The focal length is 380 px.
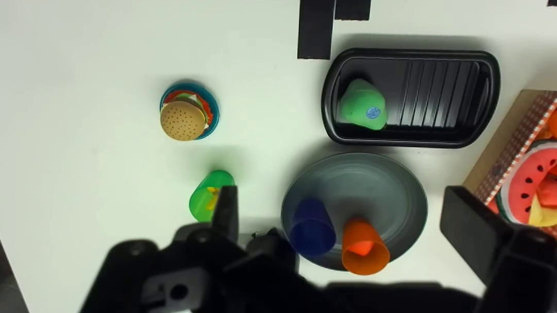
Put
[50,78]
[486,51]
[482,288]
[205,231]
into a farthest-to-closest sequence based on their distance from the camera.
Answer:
1. [482,288]
2. [50,78]
3. [486,51]
4. [205,231]

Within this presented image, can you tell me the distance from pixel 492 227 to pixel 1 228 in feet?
3.000

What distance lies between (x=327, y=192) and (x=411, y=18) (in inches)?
12.46

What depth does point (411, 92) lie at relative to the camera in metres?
0.595

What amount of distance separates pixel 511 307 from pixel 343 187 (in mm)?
606

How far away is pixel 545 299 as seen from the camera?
0.282 feet

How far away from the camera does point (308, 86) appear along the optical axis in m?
0.603

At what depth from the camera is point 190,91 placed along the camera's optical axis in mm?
592

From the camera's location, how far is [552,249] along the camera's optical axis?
112 millimetres

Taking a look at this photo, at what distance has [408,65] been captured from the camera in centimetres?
57.5

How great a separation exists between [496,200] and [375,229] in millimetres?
206

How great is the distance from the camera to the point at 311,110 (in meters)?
0.622

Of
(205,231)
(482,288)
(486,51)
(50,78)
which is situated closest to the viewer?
(205,231)

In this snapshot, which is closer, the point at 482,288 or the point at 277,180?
the point at 277,180

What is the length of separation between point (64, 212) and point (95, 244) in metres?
0.091

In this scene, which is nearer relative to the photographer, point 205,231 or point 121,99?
point 205,231

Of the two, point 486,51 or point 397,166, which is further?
point 397,166

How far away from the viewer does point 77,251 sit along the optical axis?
2.583ft

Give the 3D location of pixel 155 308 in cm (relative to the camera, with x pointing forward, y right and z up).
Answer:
(10.9, -3.6, -4.4)

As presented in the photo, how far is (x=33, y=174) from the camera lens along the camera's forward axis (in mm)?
699

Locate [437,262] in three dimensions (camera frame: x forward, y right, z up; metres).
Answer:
(0.757, 0.312, -0.209)

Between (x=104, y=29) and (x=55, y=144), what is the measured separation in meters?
0.241

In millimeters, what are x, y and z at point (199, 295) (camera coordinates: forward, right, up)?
(117, -25, -43)
